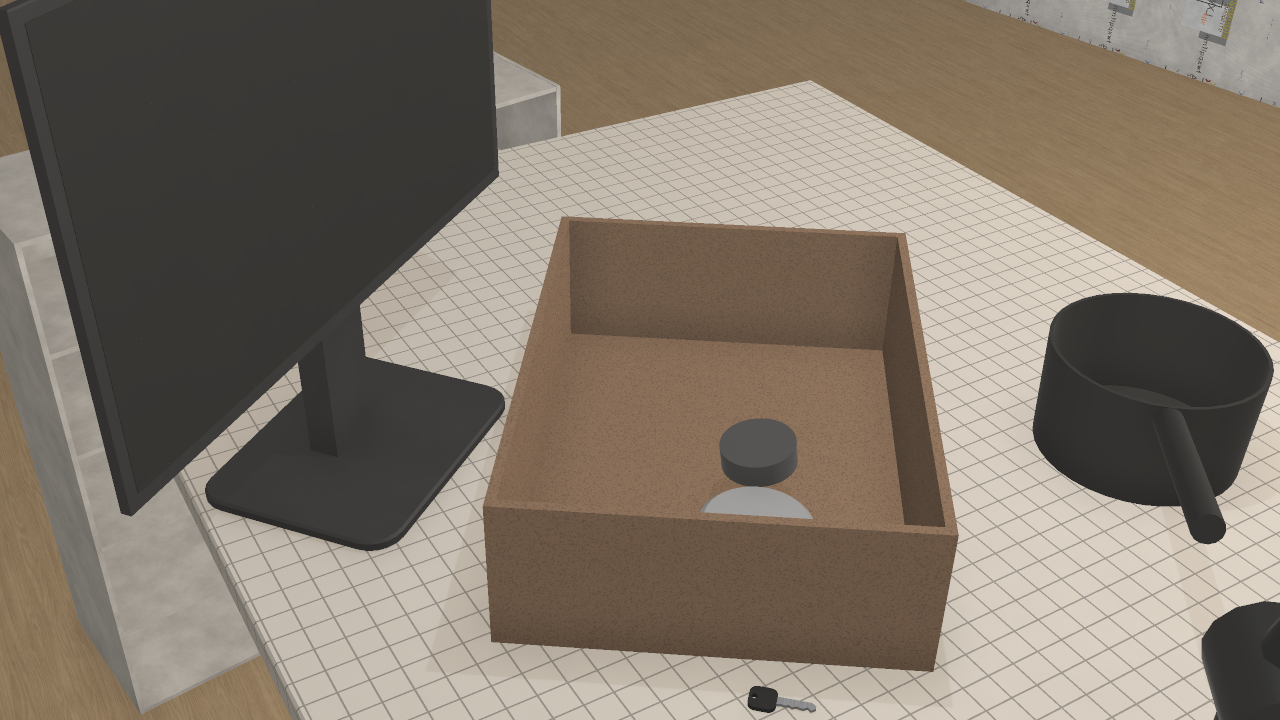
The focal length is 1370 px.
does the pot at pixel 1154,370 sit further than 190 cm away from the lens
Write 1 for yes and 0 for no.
0
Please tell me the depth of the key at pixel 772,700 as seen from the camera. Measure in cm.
The camera is 89.3 cm from the key at pixel 772,700.
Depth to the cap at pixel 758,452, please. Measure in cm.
I'd estimate 102.8 cm.
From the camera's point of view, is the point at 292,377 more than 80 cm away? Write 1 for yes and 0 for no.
1
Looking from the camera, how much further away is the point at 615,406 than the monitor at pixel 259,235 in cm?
Roughly 26.0 cm.
